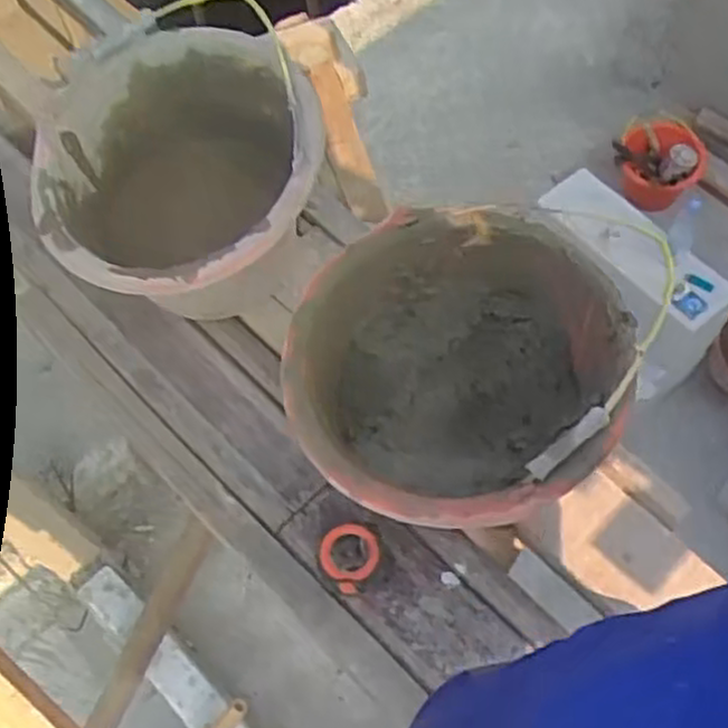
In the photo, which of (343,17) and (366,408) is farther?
(343,17)

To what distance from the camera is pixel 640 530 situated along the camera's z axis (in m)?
0.815

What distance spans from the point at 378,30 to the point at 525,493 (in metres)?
2.179

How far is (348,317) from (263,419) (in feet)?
0.580

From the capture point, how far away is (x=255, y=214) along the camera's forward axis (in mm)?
911

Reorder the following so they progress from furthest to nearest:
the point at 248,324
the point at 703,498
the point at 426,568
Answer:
the point at 703,498
the point at 248,324
the point at 426,568

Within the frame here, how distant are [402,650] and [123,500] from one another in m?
1.431

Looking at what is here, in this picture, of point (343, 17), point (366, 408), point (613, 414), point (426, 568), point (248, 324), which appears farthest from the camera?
point (343, 17)

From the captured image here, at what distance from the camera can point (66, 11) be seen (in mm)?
948

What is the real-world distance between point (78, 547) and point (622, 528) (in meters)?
1.399

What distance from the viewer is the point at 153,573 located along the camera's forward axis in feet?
6.955

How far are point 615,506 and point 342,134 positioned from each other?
62.7 cm

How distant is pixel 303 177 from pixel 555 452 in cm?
31.9

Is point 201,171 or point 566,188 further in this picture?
point 566,188

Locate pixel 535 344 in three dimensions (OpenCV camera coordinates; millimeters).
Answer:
(153, -17, 764)

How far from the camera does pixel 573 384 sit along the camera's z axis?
738 millimetres

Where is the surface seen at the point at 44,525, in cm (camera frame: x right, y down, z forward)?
(-67.6, 34.1, 181.0)

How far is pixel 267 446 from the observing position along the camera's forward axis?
84.9cm

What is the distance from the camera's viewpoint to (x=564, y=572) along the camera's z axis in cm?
81.0

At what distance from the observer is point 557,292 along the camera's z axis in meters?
0.743

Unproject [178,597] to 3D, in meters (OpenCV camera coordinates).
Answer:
(-0.447, 0.563, 2.056)

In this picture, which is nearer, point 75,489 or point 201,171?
point 201,171

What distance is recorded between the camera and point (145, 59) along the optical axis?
0.797 metres
